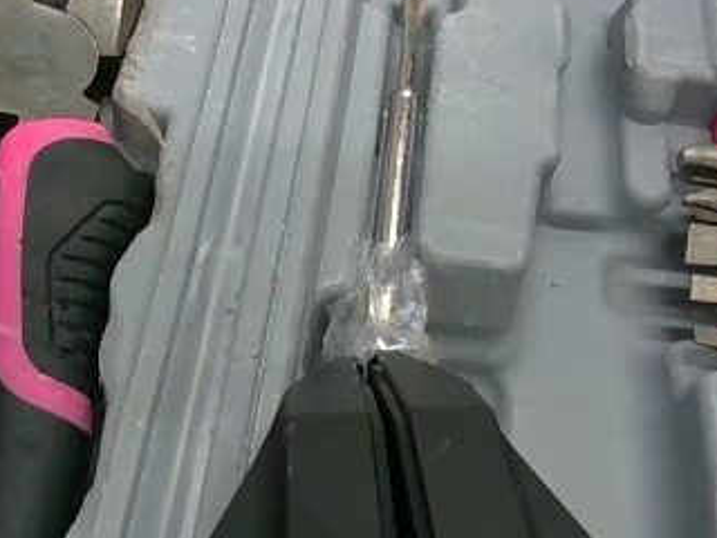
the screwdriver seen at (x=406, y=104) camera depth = 13.5 cm
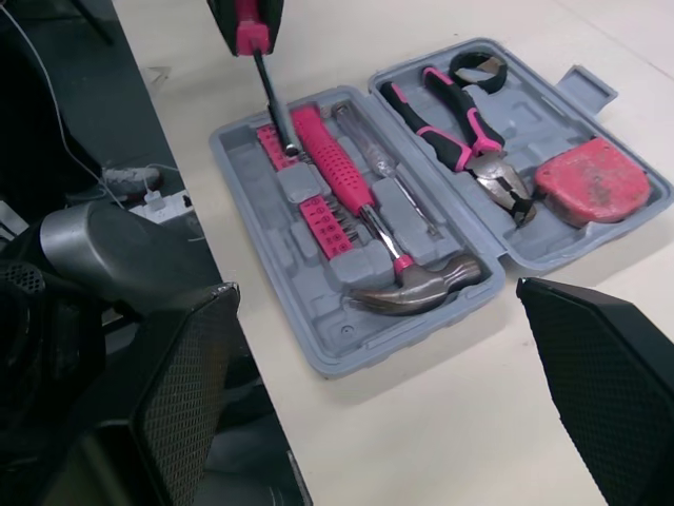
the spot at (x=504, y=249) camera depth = 24.0 cm
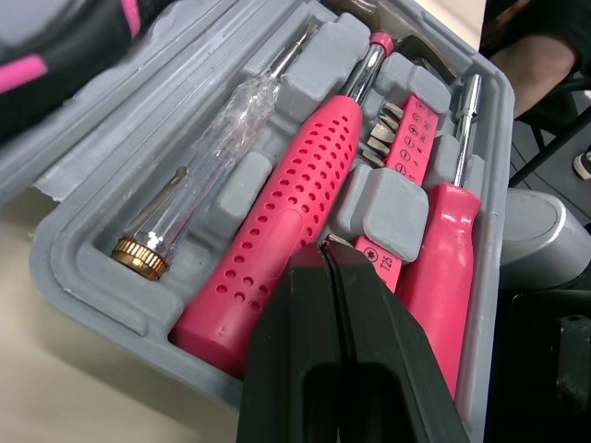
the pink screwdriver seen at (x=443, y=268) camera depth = 11.9 cm
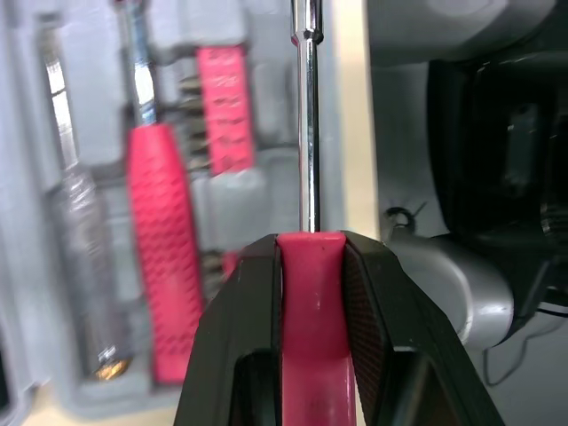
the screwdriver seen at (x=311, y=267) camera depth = 8.5 cm
